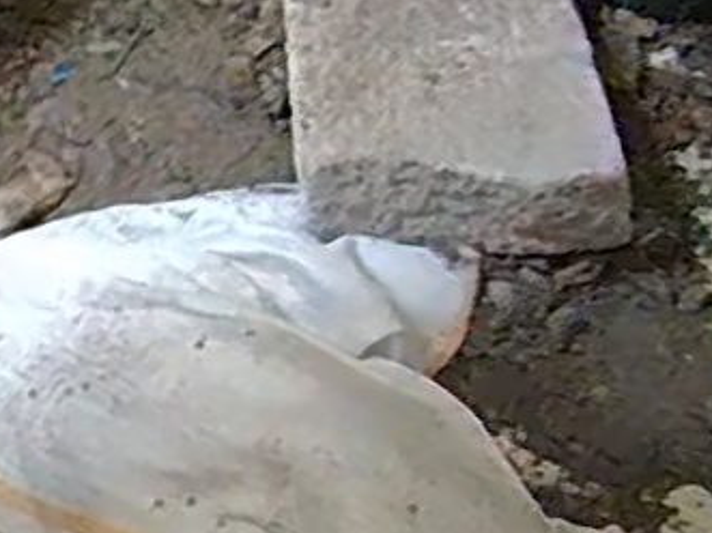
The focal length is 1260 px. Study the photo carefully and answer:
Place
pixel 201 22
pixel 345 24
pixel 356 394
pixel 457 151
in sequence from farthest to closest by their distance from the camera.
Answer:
pixel 201 22 → pixel 345 24 → pixel 457 151 → pixel 356 394

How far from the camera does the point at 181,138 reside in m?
0.91

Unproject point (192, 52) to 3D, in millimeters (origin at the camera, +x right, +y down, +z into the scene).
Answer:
(-125, -164, 974)

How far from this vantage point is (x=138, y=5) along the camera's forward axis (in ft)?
3.35

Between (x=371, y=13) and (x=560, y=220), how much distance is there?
0.22m

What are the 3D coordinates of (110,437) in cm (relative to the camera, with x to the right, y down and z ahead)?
(-13.5, 9.4, 70.7)

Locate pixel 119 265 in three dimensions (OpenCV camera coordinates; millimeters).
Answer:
(-143, -1, 777)

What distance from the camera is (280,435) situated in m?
0.69

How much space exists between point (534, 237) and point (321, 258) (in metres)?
0.13

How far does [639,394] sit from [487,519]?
0.15 meters

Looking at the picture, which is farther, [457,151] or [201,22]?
[201,22]

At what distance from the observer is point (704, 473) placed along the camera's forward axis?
71.5 centimetres

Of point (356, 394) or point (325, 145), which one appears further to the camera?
point (325, 145)

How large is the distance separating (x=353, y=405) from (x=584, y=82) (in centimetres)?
26.3

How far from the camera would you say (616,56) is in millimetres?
905

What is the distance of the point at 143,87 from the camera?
93.9cm

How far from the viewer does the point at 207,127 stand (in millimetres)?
913

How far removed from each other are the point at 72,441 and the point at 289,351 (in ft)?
0.43

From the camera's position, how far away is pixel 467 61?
823 mm

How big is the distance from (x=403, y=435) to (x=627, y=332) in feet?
0.62

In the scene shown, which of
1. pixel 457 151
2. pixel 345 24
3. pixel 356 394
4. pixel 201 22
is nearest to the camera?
pixel 356 394

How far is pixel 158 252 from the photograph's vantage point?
0.79m
